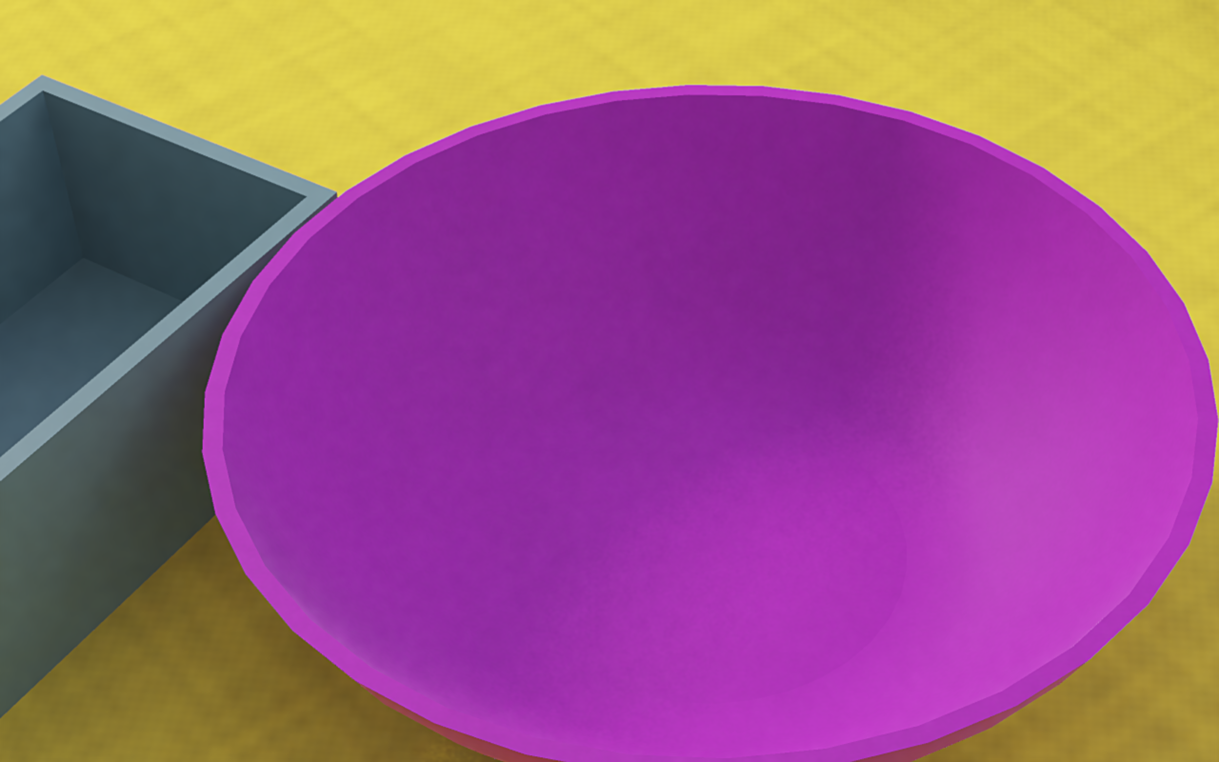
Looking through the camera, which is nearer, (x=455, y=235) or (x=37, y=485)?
(x=37, y=485)

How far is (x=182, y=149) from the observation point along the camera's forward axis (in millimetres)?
411

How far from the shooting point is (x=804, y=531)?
1.277 feet

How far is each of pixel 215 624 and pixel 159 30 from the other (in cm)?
17.8

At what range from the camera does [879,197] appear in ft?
1.353

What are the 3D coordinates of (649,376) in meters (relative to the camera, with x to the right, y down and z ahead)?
(0.007, -0.001, 0.417)

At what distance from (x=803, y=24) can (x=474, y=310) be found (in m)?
0.133

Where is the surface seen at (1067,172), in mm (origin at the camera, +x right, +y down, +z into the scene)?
(91, -41, 465)

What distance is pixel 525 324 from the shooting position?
0.414 m

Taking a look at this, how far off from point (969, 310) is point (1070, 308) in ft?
0.068

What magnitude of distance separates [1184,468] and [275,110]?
222mm

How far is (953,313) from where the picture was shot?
0.405 metres

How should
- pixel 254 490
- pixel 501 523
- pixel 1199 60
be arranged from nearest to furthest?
pixel 254 490 → pixel 501 523 → pixel 1199 60

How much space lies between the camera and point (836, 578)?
1.250 feet

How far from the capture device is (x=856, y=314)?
0.414 meters

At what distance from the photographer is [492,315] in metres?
0.412
